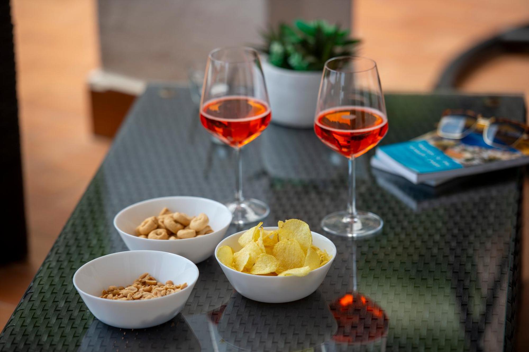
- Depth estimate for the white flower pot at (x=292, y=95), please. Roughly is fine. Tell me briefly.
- Roughly 153 centimetres from the viewpoint.
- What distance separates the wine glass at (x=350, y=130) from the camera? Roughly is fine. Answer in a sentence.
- It's roughly 114 centimetres from the lens.
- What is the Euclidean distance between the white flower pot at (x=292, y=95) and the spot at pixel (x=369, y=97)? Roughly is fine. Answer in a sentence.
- I get 39 centimetres.
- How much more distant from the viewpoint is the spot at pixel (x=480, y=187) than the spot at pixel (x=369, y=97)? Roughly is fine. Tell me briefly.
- About 18 centimetres further away.
